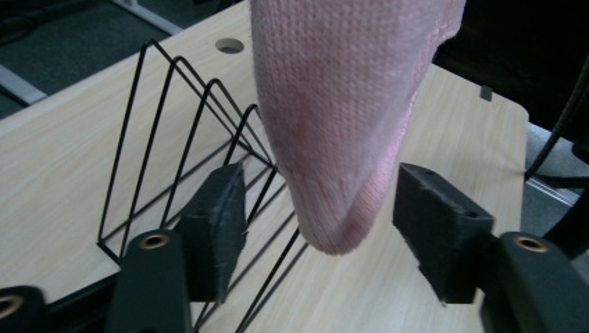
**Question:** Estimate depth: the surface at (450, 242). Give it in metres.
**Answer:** 0.073 metres

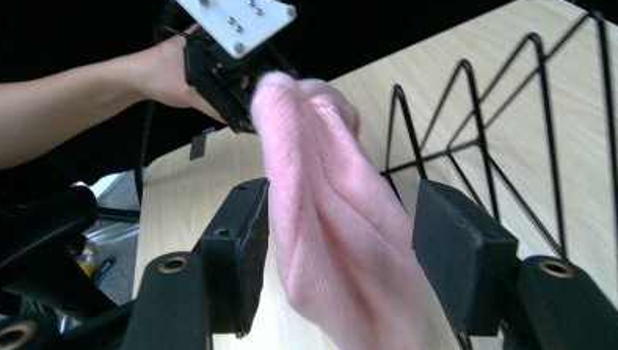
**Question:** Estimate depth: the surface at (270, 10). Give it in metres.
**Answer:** 0.248 metres

